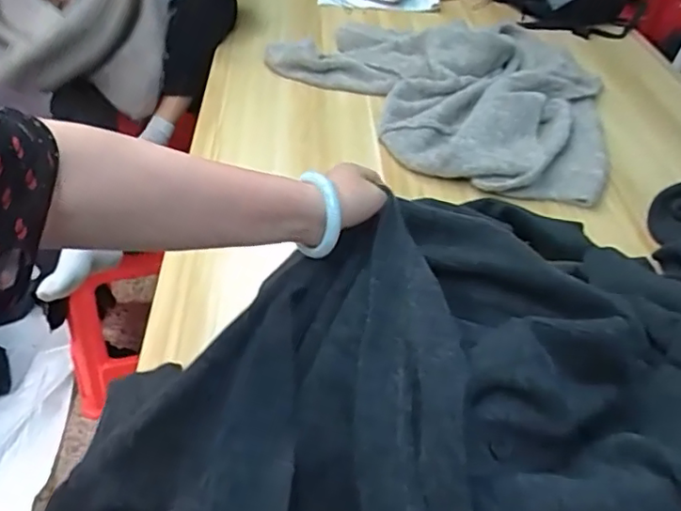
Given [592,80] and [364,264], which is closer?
[364,264]

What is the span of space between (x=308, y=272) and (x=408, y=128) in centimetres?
56.4

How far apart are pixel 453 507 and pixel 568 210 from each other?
0.612 m

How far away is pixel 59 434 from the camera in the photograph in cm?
132.9

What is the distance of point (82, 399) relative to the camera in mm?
1361

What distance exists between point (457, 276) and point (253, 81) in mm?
774

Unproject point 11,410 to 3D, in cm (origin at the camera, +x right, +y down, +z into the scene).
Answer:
(-76.3, 36.1, 136.2)

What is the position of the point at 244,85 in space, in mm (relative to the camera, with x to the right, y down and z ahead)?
(-193, -340, 1175)

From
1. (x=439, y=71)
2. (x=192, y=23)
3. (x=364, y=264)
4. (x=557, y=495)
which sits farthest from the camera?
(x=192, y=23)

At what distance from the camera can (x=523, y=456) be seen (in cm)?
41.0

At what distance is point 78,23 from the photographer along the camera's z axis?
113.6 centimetres

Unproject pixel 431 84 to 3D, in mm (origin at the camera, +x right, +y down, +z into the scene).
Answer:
(164, -310, 1059)

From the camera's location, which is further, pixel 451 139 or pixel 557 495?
pixel 451 139

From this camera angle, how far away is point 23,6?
46.20 inches

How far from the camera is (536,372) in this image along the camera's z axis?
16.90 inches

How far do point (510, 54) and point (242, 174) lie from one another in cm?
97.2

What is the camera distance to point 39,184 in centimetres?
33.1

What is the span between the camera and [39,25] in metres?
1.160

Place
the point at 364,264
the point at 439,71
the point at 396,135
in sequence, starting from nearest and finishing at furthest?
the point at 364,264 → the point at 396,135 → the point at 439,71

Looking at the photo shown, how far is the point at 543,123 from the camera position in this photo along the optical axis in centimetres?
104.7

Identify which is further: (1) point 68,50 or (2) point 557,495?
(1) point 68,50

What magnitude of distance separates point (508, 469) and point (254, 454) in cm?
17.2

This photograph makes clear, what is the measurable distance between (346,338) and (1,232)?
0.245 m
